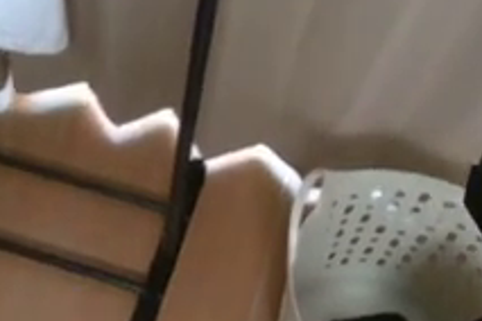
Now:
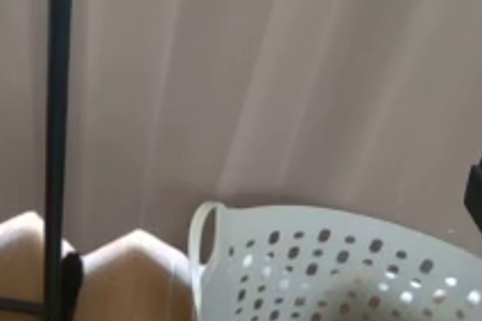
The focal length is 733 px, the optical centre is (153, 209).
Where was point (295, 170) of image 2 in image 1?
[414, 121]
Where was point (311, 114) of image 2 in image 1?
[437, 77]
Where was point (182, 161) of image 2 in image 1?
[308, 98]
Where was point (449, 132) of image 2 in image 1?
out of view
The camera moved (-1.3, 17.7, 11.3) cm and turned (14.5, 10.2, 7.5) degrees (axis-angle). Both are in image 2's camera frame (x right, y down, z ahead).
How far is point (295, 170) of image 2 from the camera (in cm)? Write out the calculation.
In image 1: (414, 121)
Lens distortion: small
With the camera's turn undone = (414, 121) rotated by (-14.5, -10.2, -7.5) degrees = (273, 284)
Shift in y = 284 - 170 = 114 px
Pixels from centre = 284 - 209 = 75 px
Depth = (focal length × move down - pixels from centre × move ahead) / shift = (733 × 17.7 - 75 × 11.3) / 114 = (12974.1 - 847.5) / 114 = 12126.6 / 114 = 106.4 cm
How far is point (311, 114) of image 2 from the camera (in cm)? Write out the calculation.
In image 1: (437, 77)
Lens distortion: small
With the camera's turn undone = (437, 77) rotated by (-14.5, -10.2, -7.5) degrees = (285, 240)
Shift in y = 240 - 114 = 126 px
Pixels from centre = 240 - 209 = 31 px
Depth = (focal length × move down - pixels from centre × move ahead) / shift = (733 × 17.7 - 31 × 11.3) / 126 = (12974.1 - 350.3) / 126 = 12623.8 / 126 = 100.2 cm
